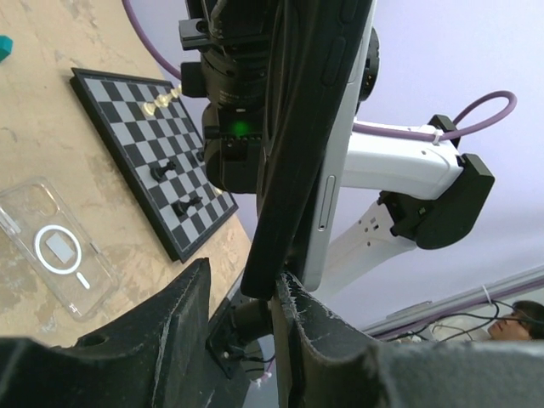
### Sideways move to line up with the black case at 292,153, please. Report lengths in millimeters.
18 mm to the right

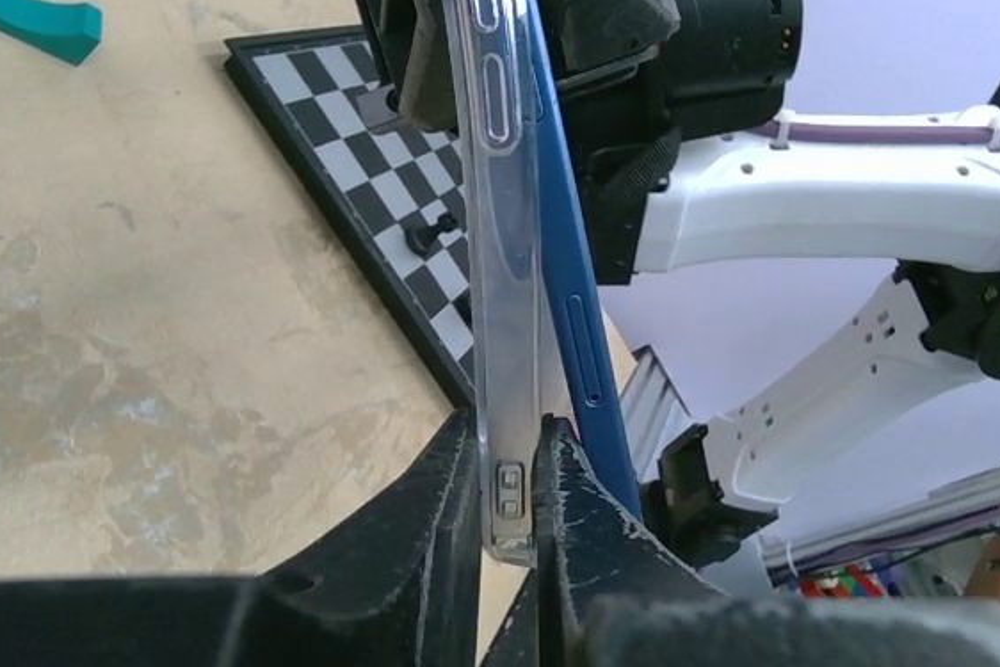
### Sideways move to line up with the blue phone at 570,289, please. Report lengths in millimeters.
11 mm to the right

